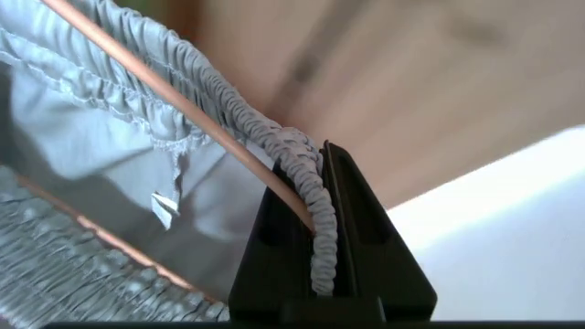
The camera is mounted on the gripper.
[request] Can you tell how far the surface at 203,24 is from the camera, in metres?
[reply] 0.710 metres
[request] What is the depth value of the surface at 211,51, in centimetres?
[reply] 77.6 centimetres
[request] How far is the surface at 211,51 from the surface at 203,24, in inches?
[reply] 3.1 inches
